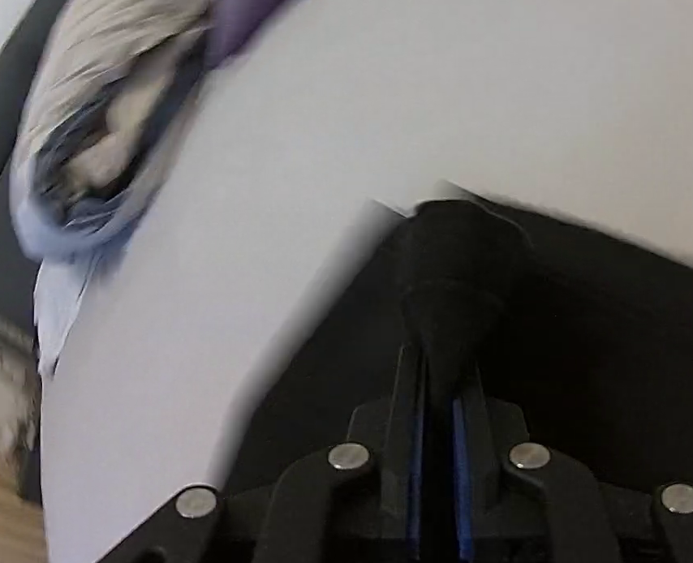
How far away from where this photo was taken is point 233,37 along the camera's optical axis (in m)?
0.88

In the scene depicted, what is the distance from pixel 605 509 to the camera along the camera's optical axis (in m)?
0.06

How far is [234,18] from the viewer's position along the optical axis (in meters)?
0.86

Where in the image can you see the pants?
(636,341)

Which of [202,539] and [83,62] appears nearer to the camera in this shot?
[202,539]

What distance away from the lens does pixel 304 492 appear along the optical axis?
71 millimetres

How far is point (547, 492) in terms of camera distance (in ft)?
0.21

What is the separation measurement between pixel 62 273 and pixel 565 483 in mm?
1642

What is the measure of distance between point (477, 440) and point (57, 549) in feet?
2.82

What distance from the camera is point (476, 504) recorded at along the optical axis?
0.225ft

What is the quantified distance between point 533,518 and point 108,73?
1.15m

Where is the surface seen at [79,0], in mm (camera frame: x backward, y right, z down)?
(-1117, -805, -757)

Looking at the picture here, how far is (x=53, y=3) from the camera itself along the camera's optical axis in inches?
60.61

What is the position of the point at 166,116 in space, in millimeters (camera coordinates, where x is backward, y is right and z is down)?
(-1042, -419, -359)

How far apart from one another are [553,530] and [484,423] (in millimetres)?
29

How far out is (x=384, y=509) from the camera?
71 millimetres
